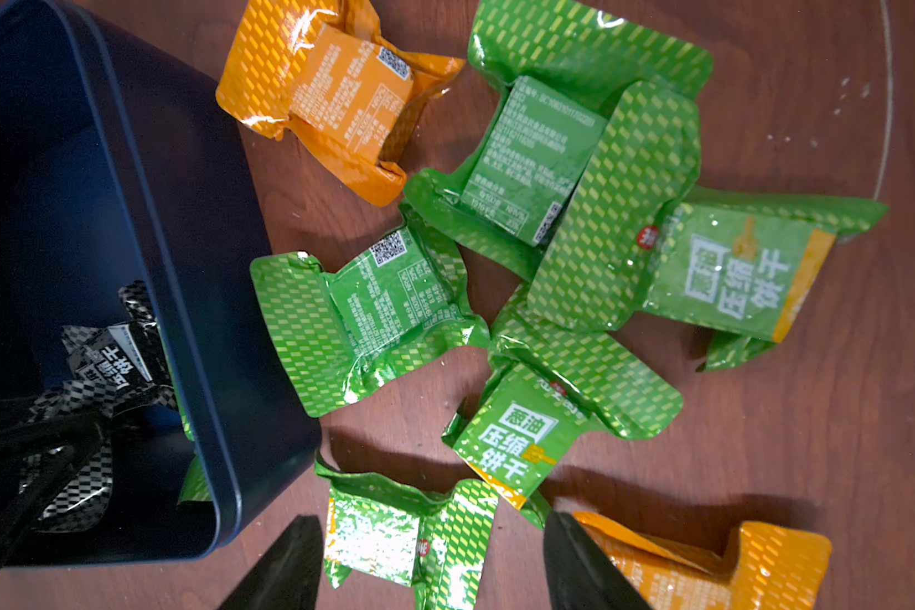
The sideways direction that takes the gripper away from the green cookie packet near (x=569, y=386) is left.
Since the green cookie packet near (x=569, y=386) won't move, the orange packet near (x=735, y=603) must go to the left in the image to meet it.
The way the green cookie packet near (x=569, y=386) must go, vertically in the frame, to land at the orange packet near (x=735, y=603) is down.
